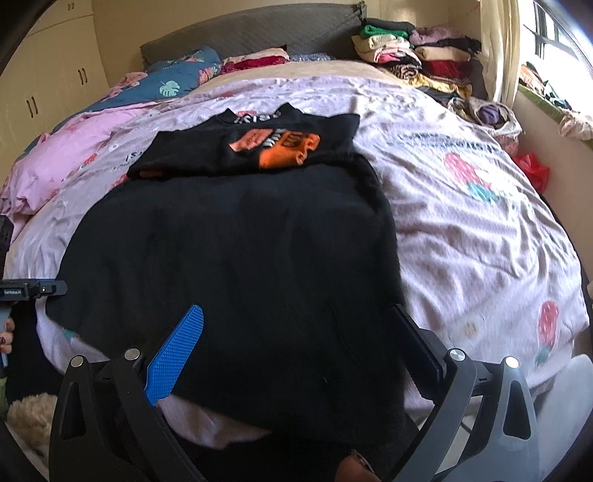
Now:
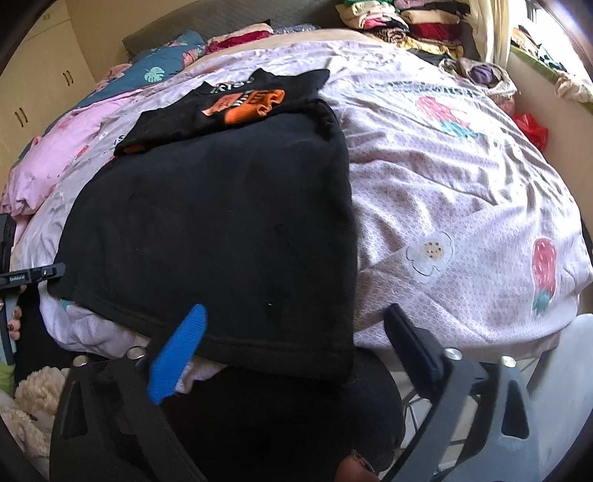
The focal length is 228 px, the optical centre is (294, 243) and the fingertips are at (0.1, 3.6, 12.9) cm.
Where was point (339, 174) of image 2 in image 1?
[389, 250]
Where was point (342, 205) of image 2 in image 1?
[393, 285]
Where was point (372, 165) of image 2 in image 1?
[416, 239]
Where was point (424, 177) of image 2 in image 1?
[458, 251]
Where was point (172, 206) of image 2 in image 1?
[202, 259]
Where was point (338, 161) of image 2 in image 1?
[388, 235]
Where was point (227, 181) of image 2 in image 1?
[269, 242]
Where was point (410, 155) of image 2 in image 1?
[448, 228]
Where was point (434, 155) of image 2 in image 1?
[467, 228]
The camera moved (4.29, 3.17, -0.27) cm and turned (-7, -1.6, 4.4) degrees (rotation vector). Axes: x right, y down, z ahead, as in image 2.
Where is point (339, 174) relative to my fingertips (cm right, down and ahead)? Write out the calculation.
Same point in image 1: (389, 250)
Lens distortion: too large to triangulate
Depth ≈ 16.2 cm
Right of the camera ≈ 3.3 cm
Down from the camera ≈ -5.1 cm
Offset = (right, down, depth) - fingertips = (3.3, -5.1, 16.2) - (0.1, 3.6, 12.9) = (3.2, -8.7, 3.3) cm
Is that point where the fingertips would close? no
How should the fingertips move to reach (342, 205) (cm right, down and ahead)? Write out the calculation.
Same point in image 1: (393, 285)
Lens distortion: too large to triangulate
Depth ≈ 14.9 cm
Right of the camera = (x - centre x) · depth / focal length = (342 - 294) · 14.9 / 228 = 3.1 cm
Down from the camera = (y - centre y) · depth / focal length = (205 - 243) · 14.9 / 228 = -2.5 cm
Offset = (right, down, depth) - fingertips = (3.1, -2.5, 14.9) - (0.1, 3.6, 12.9) = (3.0, -6.1, 2.0) cm
Is that point where the fingertips would close? no
